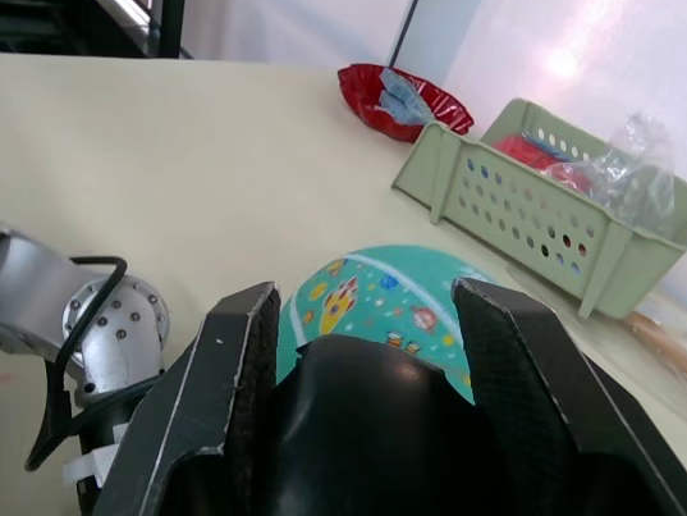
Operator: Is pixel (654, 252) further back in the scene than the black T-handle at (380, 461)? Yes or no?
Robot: Yes.
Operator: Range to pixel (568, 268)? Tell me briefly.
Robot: Looking through the camera, pixel (568, 268) is about 0.556 m away.
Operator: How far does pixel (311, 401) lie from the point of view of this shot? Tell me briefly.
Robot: The distance from the camera to pixel (311, 401) is 0.071 m.
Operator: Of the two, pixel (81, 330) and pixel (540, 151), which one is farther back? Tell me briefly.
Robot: Checking pixel (81, 330) against pixel (540, 151), the farther from the camera turns out to be pixel (540, 151).
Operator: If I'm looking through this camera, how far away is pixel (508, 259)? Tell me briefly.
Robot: From the viewpoint of this photo, pixel (508, 259) is 0.604 m away.
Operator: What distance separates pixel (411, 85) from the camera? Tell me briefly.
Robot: In camera coordinates, pixel (411, 85) has a depth of 0.871 m.
